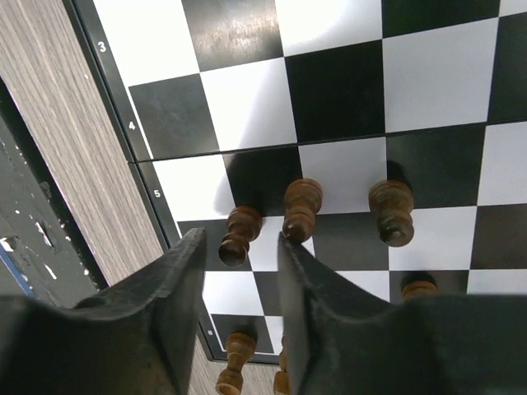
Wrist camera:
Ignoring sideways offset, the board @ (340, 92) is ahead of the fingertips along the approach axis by 2.4 cm.
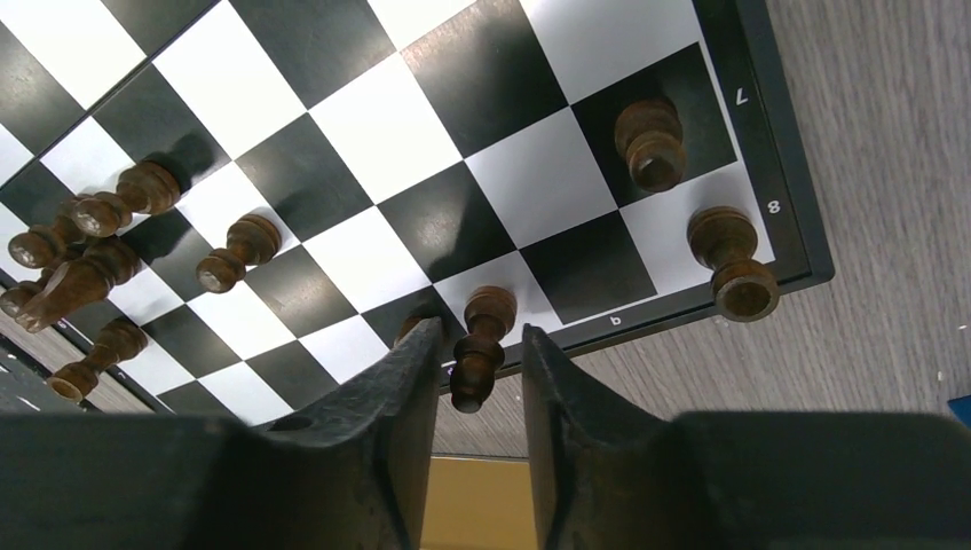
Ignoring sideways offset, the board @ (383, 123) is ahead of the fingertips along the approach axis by 3.5 cm.
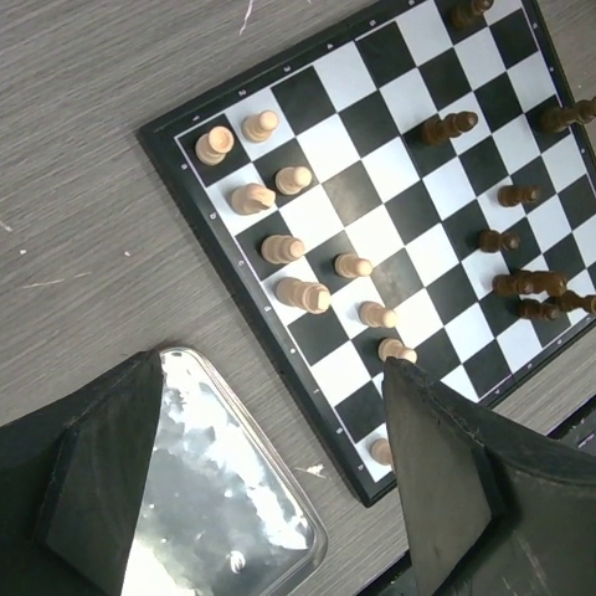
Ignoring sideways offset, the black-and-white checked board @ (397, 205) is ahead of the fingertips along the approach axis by 18.7 cm.
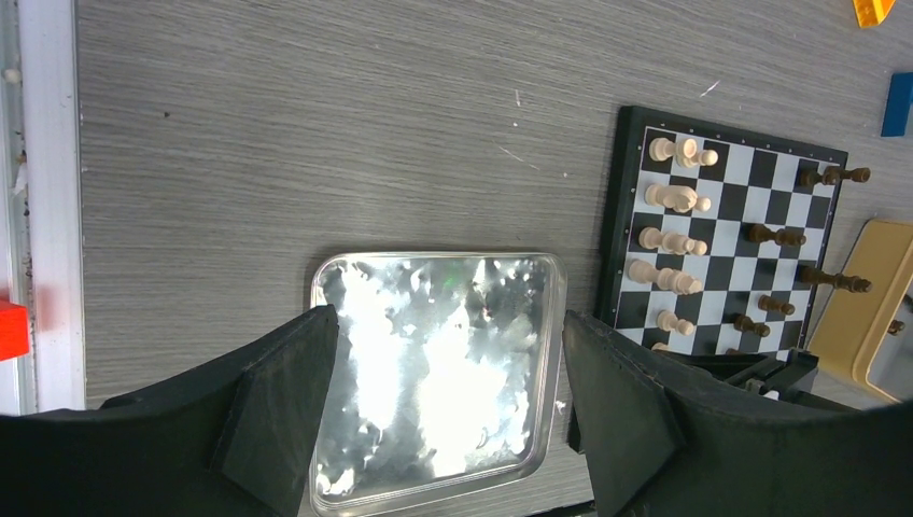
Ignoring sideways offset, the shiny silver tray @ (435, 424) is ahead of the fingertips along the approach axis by 4.4 cm.
